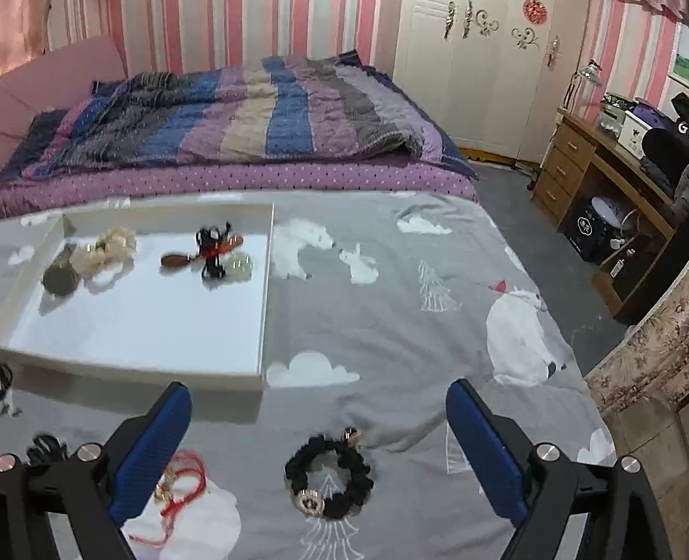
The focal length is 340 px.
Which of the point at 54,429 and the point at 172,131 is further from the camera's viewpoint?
the point at 172,131

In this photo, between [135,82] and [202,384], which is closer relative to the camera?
[202,384]

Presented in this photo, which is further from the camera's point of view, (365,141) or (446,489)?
(365,141)

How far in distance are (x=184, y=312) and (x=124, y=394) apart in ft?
0.356

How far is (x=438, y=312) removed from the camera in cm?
35.9

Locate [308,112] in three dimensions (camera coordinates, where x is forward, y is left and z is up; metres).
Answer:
(1.316, 0.142, 0.720)

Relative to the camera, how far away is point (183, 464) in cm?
21.8

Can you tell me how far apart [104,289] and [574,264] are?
7.367ft

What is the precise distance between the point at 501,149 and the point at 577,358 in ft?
6.336

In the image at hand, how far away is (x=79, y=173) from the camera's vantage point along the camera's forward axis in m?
0.976

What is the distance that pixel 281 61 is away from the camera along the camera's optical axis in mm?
2150

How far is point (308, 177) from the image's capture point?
1.058 m

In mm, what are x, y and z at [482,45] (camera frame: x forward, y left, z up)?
(1854, -1035, 1679)

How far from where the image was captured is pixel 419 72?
2.021m

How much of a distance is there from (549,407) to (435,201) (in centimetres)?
35.2

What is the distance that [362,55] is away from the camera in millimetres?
2402

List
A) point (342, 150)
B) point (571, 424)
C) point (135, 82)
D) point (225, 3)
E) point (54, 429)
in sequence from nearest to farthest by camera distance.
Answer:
point (54, 429), point (571, 424), point (342, 150), point (135, 82), point (225, 3)

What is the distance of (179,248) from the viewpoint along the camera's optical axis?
0.383 m

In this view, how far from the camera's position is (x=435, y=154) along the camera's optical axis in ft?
3.821

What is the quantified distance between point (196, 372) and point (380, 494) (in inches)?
6.96

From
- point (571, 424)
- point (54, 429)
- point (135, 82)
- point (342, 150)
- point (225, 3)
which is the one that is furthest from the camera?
point (225, 3)

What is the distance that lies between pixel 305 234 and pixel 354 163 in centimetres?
76.7

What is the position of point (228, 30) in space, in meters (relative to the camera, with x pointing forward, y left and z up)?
(2.069, 0.892, 2.042)
